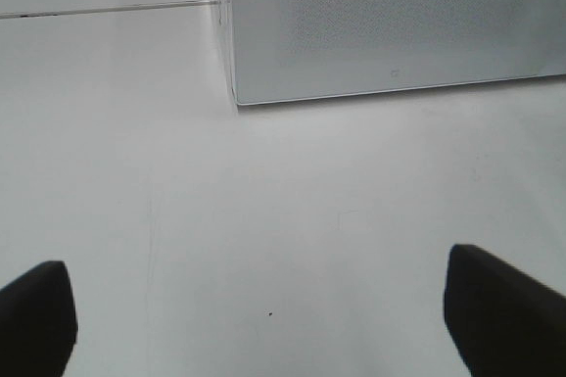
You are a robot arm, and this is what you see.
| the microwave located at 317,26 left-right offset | right 0.059 m |
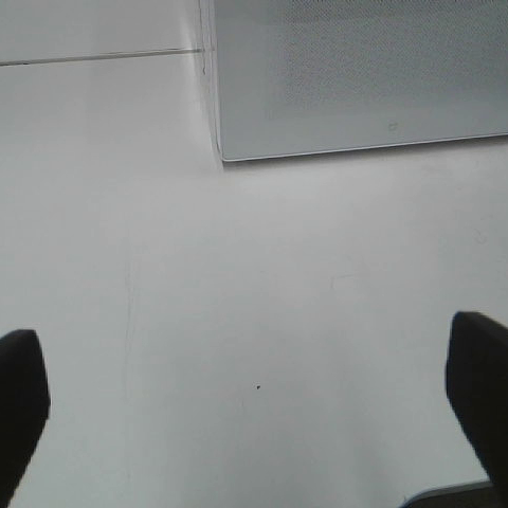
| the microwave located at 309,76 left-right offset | right 0.058 m |
